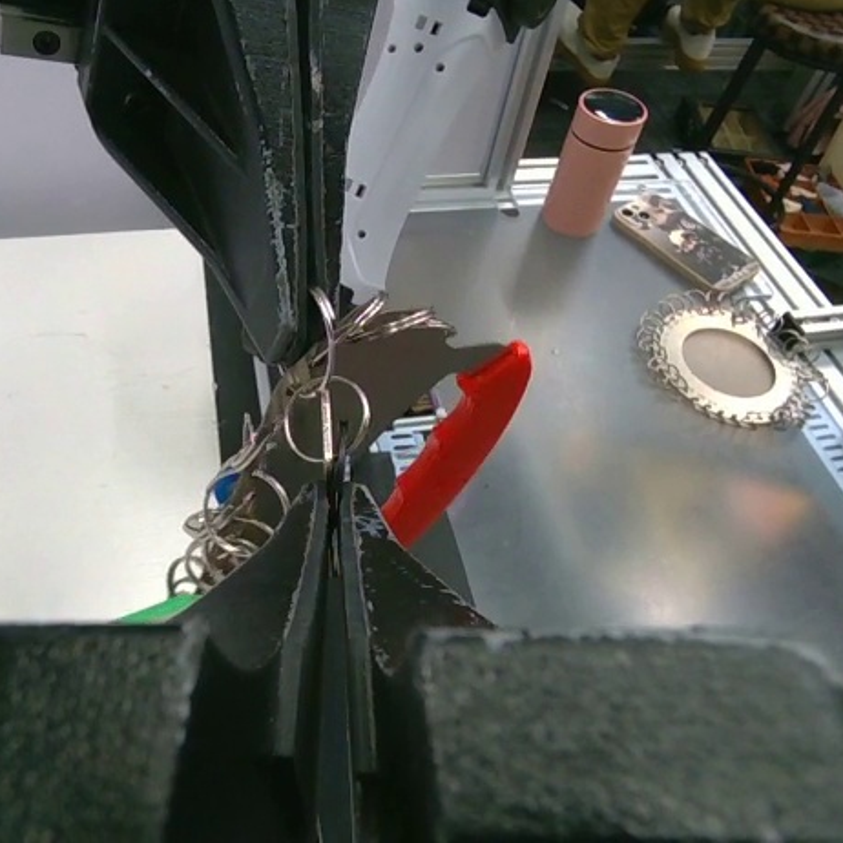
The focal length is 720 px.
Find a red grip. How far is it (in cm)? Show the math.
Location: (460, 442)
Endpoints: (436, 429), (485, 457)
Apparent size = sqrt((485 - 436)^2 + (457 - 429)^2) = 56 px
Physical size: about 1.6 cm
Depth = focal length * physical size / apparent size = 720 * 1.6 / 56 = 20.6 cm
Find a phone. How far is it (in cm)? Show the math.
Location: (652, 218)
Endpoints: (630, 202), (741, 282)
Apparent size = sqrt((741 - 630)^2 + (282 - 202)^2) = 137 px
Physical size: about 14.5 cm
Depth = focal length * physical size / apparent size = 720 * 14.5 / 137 = 76.2 cm
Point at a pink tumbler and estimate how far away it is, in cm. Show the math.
Location: (606, 126)
Endpoints: (562, 152), (621, 172)
Apparent size = sqrt((621 - 562)^2 + (172 - 152)^2) = 62 px
Physical size: about 6.0 cm
Depth = focal length * physical size / apparent size = 720 * 6.0 / 62 = 69.7 cm
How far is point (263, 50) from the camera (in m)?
0.131
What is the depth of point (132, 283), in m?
0.672
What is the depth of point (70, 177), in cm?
71.5
